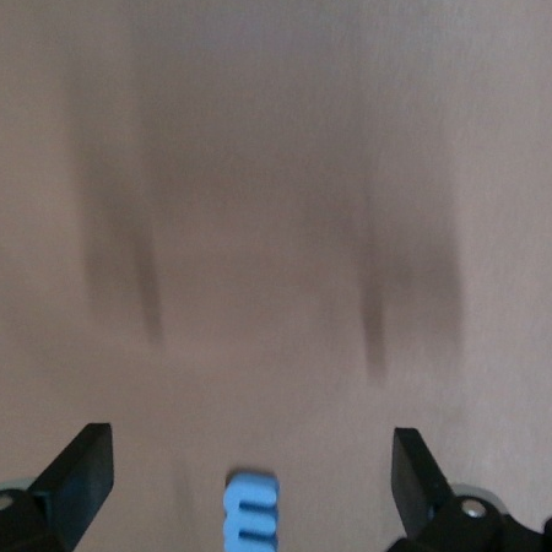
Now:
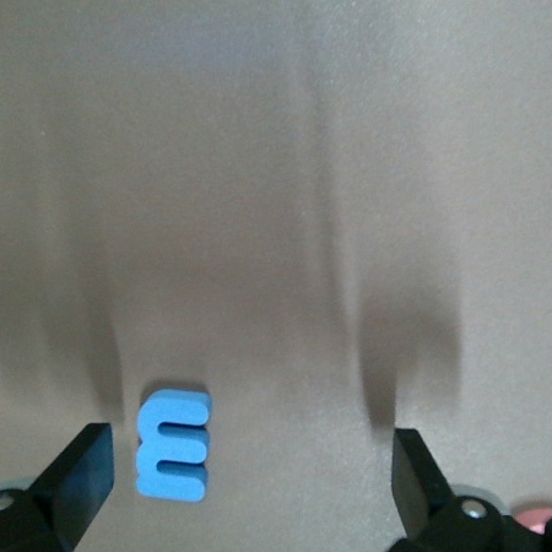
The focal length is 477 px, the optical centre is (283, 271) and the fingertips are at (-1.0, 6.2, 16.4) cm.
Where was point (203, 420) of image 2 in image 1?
[272, 501]
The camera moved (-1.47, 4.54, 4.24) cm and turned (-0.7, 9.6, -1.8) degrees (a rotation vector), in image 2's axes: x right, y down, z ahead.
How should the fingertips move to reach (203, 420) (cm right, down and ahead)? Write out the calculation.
Same point in image 1: (272, 501)
Lens distortion: small
With the camera's turn undone = (272, 501) rotated by (0.7, -9.6, 1.8) degrees = (184, 496)
Disparity in y = 496 - 420 = 76 px
Pixels from centre = 496 - 271 = 225 px
Depth = (focal length × move down - pixels from centre × move ahead) / disparity = (477 × 4.54 - 225 × 4.24) / 76 = (2165.58 - 954) / 76 = 1211.58 / 76 = 15.9 cm
Right of the camera = (x - centre x) × depth / focal length = (203 - 283) × 15.9 / 477 = -2.7 cm
Down from the camera = (y - centre y) × depth / focal length = (420 - 271) × 15.9 / 477 = 5.0 cm
Offset = (right, down, depth) - fingertips = (-2.7, 5.0, 15.9) - (-1.0, 6.2, 16.4) = (-1.7, -1.2, -0.5) cm
Would closing now pinch that exact spot? maybe
